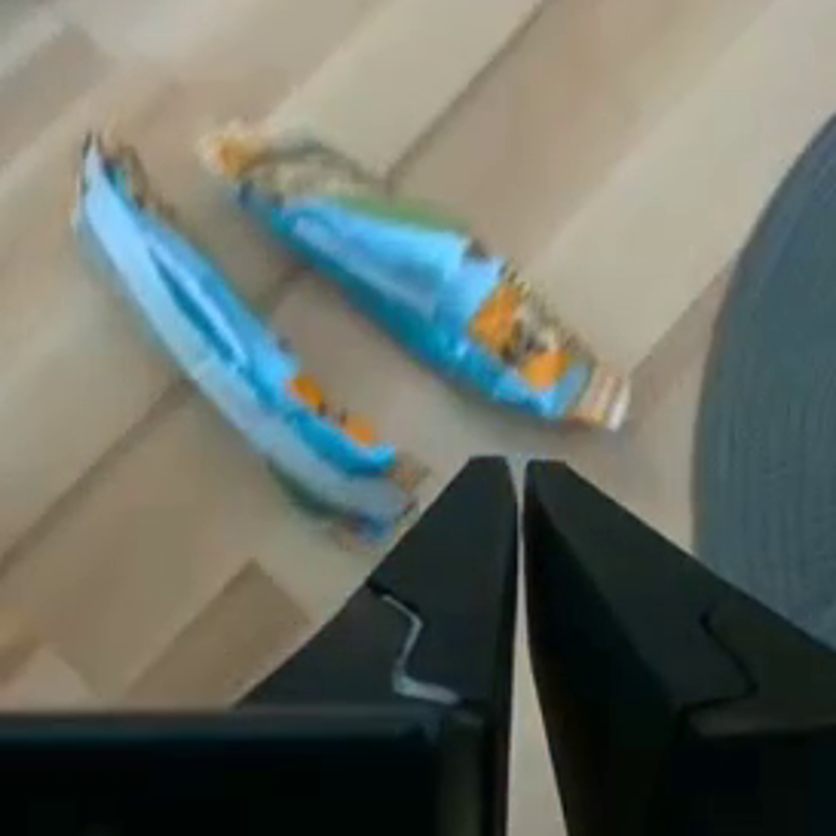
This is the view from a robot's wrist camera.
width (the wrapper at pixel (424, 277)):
3.4 cm.
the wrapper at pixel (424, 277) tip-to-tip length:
13.4 cm.
